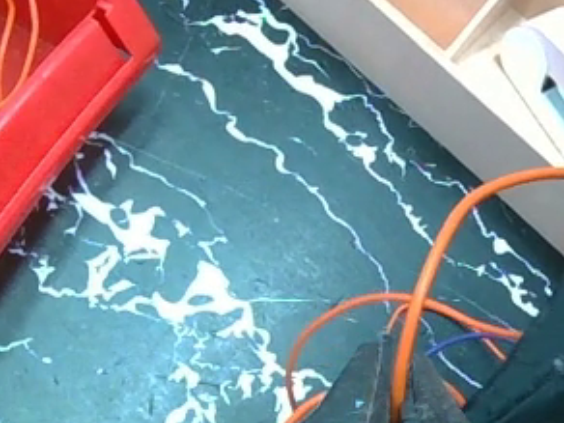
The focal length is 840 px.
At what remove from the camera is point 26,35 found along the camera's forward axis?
1.096 feet

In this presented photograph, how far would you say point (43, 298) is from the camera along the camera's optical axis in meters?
0.307

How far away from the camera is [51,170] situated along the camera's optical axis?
0.291 metres

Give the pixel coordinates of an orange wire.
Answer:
(452,226)

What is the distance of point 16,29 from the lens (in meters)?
0.337

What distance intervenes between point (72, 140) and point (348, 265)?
11.2 cm

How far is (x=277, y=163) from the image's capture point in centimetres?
34.3

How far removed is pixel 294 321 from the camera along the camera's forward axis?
0.318 metres

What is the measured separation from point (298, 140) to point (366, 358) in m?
0.220

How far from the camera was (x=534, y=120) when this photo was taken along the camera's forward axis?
1.116 ft

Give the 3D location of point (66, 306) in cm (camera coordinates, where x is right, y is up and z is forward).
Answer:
(-7.4, -3.4, 30.7)

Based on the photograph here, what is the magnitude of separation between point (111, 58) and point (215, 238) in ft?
0.244

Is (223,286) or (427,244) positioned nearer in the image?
(223,286)

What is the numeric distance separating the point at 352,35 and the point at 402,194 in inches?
2.74

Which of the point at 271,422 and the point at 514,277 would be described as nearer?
the point at 271,422

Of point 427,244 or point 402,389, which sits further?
point 427,244

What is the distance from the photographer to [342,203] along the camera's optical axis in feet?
1.118

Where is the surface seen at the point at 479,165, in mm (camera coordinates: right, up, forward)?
(85, 20, 349)
